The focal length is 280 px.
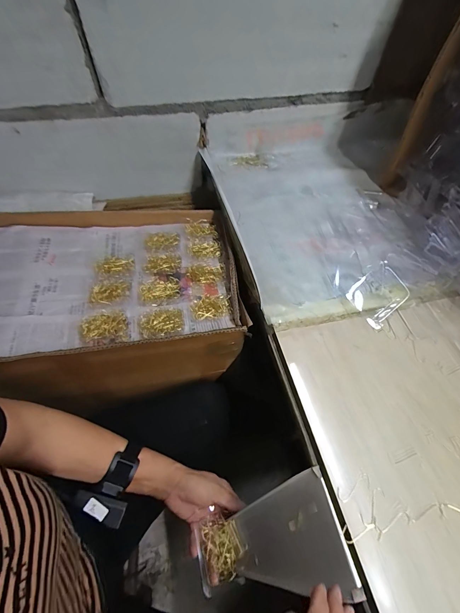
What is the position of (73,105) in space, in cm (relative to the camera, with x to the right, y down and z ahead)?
(-30.0, -38.7, 54.3)

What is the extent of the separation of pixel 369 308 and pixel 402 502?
0.269m

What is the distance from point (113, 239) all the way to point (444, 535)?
26.40 inches

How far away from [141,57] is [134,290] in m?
0.408

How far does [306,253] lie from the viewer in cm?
52.9

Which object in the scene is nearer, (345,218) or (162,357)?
(162,357)

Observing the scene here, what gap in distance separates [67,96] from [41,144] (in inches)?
4.94

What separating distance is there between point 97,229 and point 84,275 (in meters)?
0.134

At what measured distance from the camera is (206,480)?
0.410 metres

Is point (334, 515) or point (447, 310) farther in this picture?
point (447, 310)

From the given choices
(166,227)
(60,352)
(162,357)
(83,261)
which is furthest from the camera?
(166,227)

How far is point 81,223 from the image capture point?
0.590 metres

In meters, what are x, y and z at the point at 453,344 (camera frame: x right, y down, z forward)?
(0.345, 0.059, 0.437)

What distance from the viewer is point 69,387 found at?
0.478 m

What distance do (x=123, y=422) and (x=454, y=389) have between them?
0.576 metres

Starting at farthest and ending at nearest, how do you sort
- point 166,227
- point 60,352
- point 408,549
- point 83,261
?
point 166,227 > point 83,261 > point 60,352 > point 408,549

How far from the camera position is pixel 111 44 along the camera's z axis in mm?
461

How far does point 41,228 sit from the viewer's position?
22.55 inches

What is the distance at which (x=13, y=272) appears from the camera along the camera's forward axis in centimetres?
50.3

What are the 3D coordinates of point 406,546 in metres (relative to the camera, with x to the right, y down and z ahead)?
(0.184, 0.250, 0.295)

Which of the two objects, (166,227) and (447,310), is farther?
(166,227)

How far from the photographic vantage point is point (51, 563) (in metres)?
0.240

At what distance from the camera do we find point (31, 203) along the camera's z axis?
63.3cm
